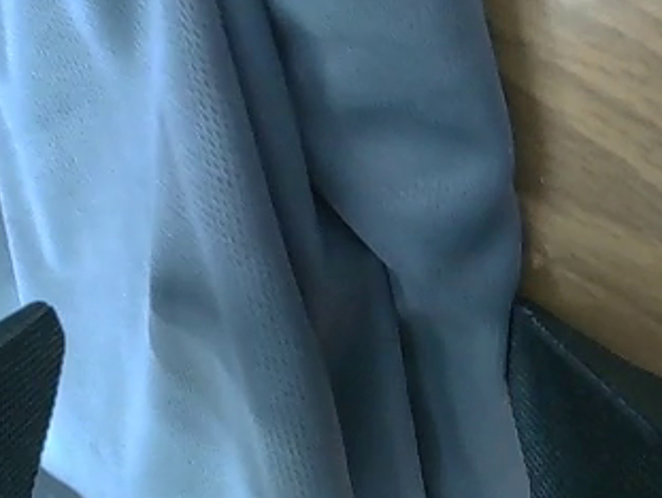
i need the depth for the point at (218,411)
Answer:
15.3 centimetres
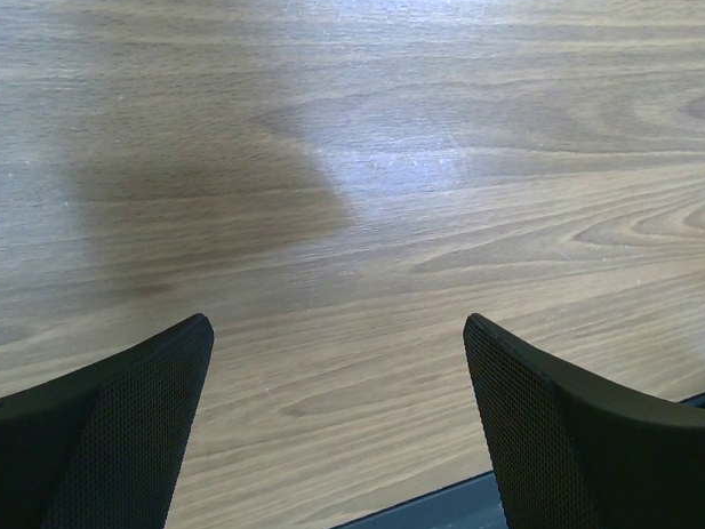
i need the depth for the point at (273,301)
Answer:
18.4 centimetres
